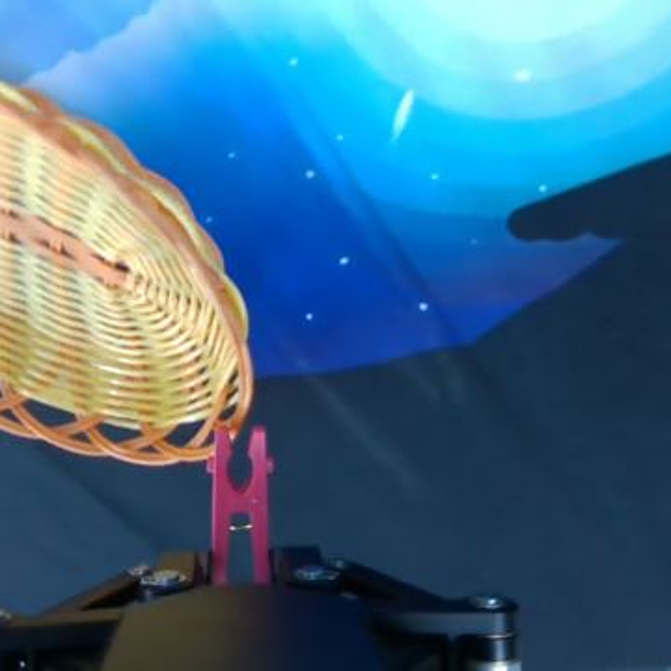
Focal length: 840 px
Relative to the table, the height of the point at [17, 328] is 1.7 centimetres.
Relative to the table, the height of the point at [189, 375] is 2.5 centimetres.
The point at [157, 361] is 1.9 centimetres above the table.
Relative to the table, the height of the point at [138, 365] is 2.0 centimetres.
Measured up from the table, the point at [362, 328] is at 0.0 centimetres.
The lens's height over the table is 21.4 centimetres.
